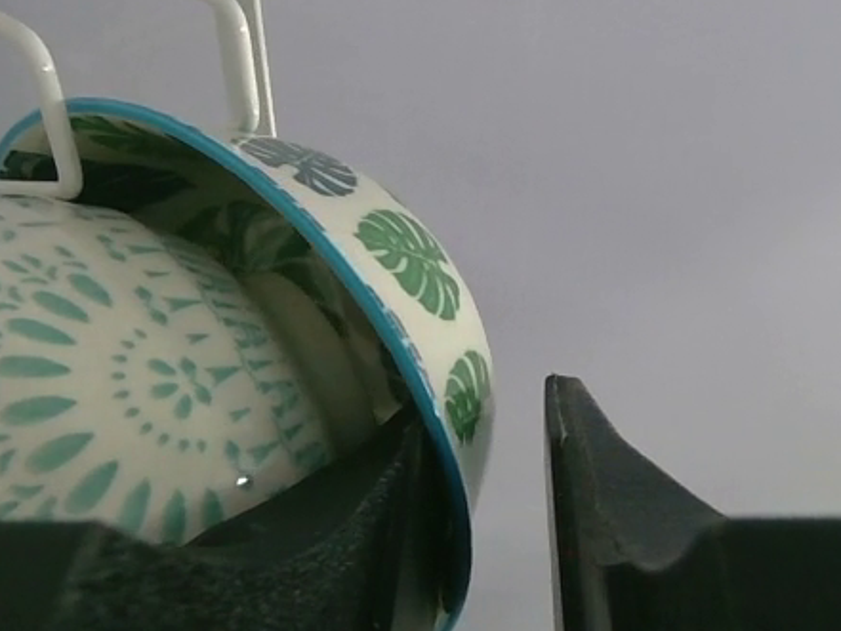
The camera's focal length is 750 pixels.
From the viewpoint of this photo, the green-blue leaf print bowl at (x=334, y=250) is 0.11 m away.
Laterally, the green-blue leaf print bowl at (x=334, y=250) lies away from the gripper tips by 0.02 m to the left.
